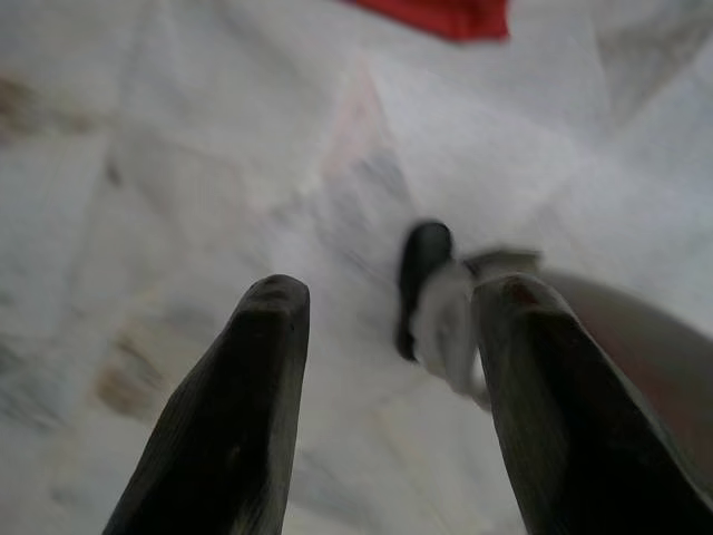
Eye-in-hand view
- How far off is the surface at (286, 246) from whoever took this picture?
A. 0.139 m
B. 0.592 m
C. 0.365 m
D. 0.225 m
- B.
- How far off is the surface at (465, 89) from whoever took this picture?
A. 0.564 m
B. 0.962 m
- A.
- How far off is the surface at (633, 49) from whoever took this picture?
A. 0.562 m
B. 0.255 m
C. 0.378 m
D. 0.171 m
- A.
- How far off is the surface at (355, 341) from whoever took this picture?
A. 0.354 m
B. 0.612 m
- B.
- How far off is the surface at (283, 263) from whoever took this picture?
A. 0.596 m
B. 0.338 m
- A.
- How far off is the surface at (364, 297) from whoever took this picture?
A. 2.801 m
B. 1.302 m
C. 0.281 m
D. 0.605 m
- D.
